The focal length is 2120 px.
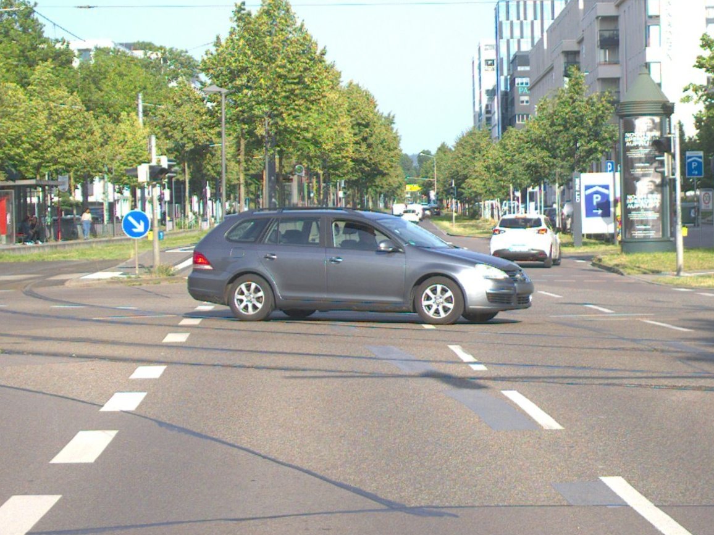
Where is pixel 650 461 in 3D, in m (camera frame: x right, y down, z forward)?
(1.69, 1.11, 12.15)

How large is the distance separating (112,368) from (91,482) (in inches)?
314

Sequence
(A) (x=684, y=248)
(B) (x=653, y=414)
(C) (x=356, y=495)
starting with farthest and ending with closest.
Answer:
(A) (x=684, y=248) → (B) (x=653, y=414) → (C) (x=356, y=495)

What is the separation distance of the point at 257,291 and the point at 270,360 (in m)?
7.30

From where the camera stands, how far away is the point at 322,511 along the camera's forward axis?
10357 mm

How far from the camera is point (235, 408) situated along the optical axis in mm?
15255

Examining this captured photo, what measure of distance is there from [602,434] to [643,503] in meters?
2.89

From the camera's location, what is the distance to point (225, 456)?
12.6 meters

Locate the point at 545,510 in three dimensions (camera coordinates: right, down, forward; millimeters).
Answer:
(923, 1182, 10373)

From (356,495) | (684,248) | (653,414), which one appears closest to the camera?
(356,495)

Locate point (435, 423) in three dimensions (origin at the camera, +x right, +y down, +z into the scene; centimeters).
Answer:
(52, 103, 1410)

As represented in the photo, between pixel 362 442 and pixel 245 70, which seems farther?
pixel 245 70

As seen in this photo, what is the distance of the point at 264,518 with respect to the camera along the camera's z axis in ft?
33.7

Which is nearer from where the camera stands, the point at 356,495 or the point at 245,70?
the point at 356,495

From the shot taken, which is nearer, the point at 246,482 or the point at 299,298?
the point at 246,482

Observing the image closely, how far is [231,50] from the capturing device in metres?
65.6

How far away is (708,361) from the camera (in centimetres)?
1946

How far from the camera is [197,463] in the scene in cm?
1232

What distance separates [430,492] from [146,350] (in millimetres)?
11332

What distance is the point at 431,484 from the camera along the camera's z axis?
11.3 metres

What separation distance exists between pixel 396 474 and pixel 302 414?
313 cm

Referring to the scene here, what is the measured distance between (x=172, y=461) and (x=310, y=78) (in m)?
63.1

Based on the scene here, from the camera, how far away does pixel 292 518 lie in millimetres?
10143
